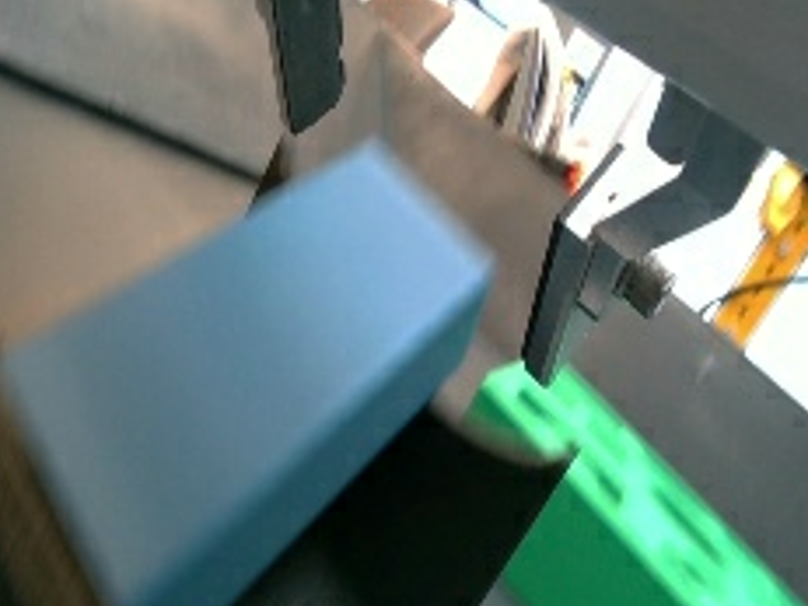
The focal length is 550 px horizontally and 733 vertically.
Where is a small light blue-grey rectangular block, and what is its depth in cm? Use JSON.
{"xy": [183, 429], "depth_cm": 10.0}
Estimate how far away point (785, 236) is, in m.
0.537
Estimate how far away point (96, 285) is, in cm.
20.1
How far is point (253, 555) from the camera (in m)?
0.109
